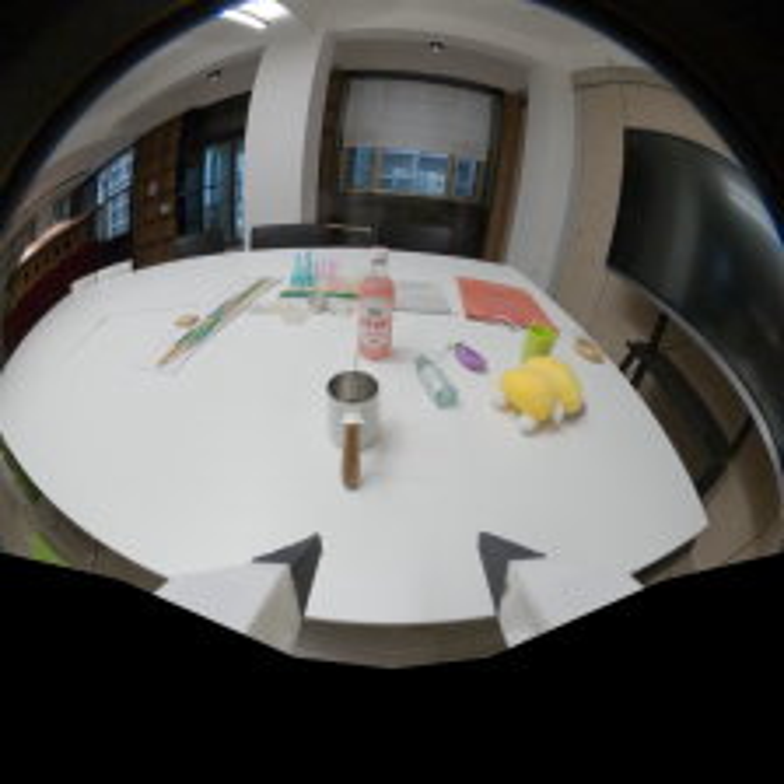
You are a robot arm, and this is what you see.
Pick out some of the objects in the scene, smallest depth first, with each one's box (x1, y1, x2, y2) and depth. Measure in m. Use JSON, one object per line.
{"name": "metal cup with wooden handle", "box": [343, 410, 364, 490], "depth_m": 0.352}
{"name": "yellow plush toy", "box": [490, 357, 584, 434], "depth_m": 0.449}
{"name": "pink drink bottle", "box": [357, 248, 396, 360], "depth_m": 0.518}
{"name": "clear plastic bottle", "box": [413, 354, 458, 410], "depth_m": 0.520}
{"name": "green cup", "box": [522, 322, 556, 364], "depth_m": 0.580}
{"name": "purple toy eggplant", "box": [455, 343, 486, 371], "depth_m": 0.600}
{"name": "orange folder", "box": [458, 276, 556, 329], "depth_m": 0.894}
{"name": "black chair", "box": [252, 224, 329, 248], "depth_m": 1.559}
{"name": "black chair", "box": [175, 228, 224, 259], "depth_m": 1.735}
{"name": "black chair", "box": [378, 224, 452, 256], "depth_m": 1.746}
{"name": "black chair", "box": [326, 224, 374, 248], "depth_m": 4.414}

